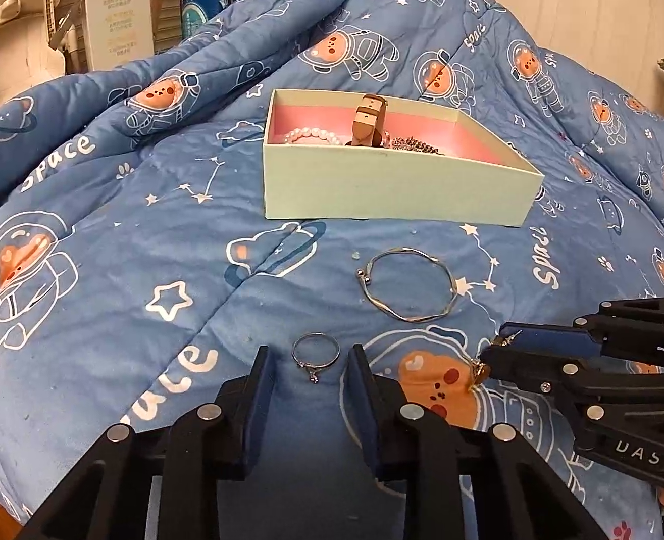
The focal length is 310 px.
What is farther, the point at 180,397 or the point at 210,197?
the point at 210,197

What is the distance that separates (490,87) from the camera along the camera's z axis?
358 mm

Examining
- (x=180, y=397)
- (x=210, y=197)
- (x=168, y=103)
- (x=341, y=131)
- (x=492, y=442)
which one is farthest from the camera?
(x=341, y=131)

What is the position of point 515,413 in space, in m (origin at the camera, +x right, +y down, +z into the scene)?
(0.081, 0.062, 0.108)

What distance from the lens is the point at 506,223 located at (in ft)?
0.68

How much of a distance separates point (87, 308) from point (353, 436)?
12.8 centimetres

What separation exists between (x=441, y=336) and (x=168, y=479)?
0.399 ft

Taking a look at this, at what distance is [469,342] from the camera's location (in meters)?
0.13

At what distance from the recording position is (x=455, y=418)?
0.347 ft

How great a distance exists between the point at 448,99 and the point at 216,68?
0.929ft

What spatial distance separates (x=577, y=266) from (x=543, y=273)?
0.06 m

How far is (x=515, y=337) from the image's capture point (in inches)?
5.31

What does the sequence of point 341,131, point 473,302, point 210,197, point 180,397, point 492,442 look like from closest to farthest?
point 492,442 < point 180,397 < point 473,302 < point 210,197 < point 341,131

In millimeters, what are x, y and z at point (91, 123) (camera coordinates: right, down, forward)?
(-206, -130, 185)

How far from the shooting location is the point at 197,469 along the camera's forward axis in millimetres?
53

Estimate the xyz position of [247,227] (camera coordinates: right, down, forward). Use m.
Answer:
(-0.048, -0.025, 0.173)

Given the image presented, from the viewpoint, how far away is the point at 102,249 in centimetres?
13.7

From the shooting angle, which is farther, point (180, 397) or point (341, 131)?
point (341, 131)

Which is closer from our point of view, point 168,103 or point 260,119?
point 168,103

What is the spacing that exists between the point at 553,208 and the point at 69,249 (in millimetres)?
395

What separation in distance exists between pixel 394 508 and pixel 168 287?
132mm

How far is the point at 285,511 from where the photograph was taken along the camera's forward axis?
0.243ft

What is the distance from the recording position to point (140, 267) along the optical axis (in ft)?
0.44
